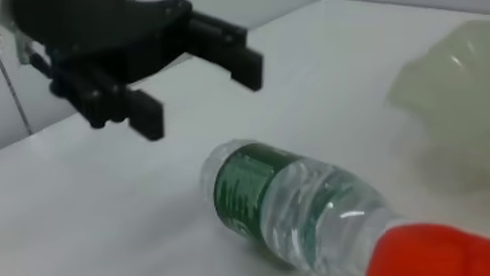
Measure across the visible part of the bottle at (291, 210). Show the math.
Actual size ≈ 5.8 cm
Opposite edges: (267, 248), (322, 162)
Size in pixels = √((322 − 267)² + (248 − 162)²) = 102 px
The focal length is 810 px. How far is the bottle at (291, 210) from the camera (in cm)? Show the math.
Depth = focal length × actual size / size in pixels = 810 × 5.8 / 102 = 46.1 cm
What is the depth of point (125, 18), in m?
0.438
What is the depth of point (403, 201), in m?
0.513
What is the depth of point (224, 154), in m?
0.526
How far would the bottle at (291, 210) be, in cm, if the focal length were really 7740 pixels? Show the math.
Depth = focal length × actual size / size in pixels = 7740 × 5.8 / 102 = 440.1 cm
